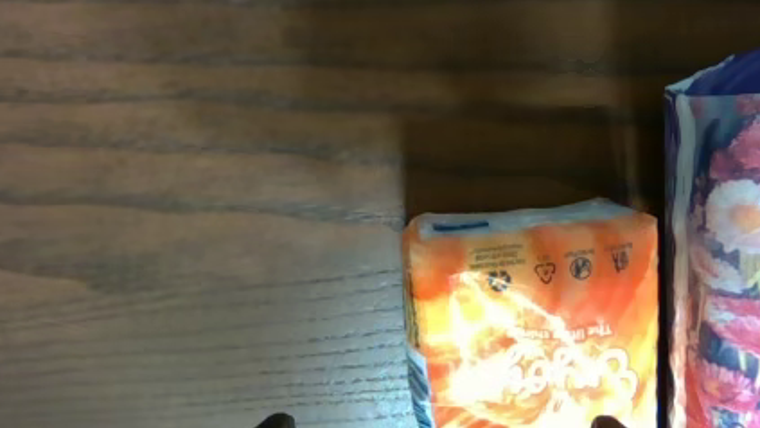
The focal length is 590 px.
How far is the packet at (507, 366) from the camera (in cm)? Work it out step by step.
True size ≈ 5.2 cm
Edge pixels: (410, 374), (654, 356)
Size in the image = √((654 − 410)² + (374 − 356)²) = 245 px
Depth = focal length × true size ÷ size in the image = 590 × 5.2 ÷ 245 = 12.5 cm
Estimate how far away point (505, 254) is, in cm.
11.7
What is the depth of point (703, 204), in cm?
10.2
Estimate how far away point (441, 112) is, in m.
0.14
